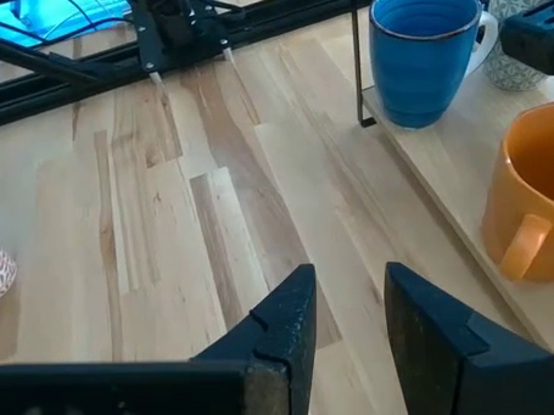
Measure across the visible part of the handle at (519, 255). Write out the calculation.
Physical size ≈ 3.7 cm
Endpoints: (508, 278), (540, 217)
Apparent size = √((540 - 508)² + (278 - 217)²) = 69 px
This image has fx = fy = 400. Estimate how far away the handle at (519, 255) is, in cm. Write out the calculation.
Distance from the camera = focal length · physical size / apparent size = 400 · 3.7 / 69 = 21.4 cm
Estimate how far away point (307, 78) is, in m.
0.517
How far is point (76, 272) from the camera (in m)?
0.387
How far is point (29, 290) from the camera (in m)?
0.380
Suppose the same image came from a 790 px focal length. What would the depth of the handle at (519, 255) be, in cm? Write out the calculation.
Distance from the camera = focal length · physical size / apparent size = 790 · 3.7 / 69 = 42.4 cm
